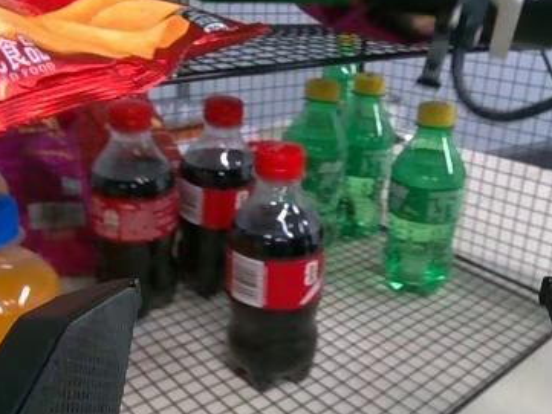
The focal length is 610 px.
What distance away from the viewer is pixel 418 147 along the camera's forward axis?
460 mm

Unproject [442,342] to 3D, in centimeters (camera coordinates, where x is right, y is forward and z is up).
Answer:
(12.3, 43.4, -10.1)

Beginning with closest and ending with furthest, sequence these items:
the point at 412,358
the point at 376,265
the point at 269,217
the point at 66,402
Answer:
1. the point at 66,402
2. the point at 269,217
3. the point at 412,358
4. the point at 376,265

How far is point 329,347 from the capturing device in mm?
421

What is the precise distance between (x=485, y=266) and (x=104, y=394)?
0.500 metres

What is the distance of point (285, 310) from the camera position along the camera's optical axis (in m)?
0.349

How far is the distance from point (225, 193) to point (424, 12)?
0.624ft

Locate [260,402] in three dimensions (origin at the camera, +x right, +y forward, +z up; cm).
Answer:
(-0.9, 36.6, -12.2)

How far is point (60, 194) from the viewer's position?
48.0cm

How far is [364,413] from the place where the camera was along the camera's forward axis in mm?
362

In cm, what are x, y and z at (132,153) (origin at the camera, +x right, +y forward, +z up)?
(-9.3, 39.8, 3.4)

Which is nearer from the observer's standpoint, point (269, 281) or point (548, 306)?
point (548, 306)

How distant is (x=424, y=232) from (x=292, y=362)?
0.164 m

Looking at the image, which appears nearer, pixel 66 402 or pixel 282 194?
pixel 66 402

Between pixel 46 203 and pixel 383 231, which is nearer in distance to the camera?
pixel 46 203

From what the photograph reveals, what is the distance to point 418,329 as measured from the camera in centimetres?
45.0

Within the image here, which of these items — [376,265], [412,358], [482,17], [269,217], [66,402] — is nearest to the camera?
[66,402]

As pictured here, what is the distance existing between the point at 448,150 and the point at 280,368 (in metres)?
0.213

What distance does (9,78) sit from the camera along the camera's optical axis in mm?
183

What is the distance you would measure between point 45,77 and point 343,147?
0.351 m

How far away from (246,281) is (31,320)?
271 millimetres

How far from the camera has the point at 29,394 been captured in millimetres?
64

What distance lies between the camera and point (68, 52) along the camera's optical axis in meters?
0.206
